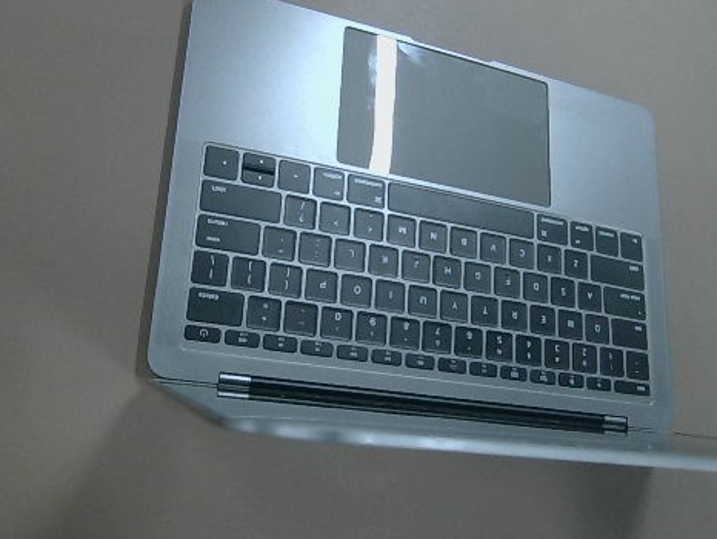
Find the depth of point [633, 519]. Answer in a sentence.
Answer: It's 410 mm away.
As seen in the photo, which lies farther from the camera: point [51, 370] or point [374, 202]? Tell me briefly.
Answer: Farther: point [374, 202]
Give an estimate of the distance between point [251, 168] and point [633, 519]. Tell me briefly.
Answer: About 292 mm, straight-line.
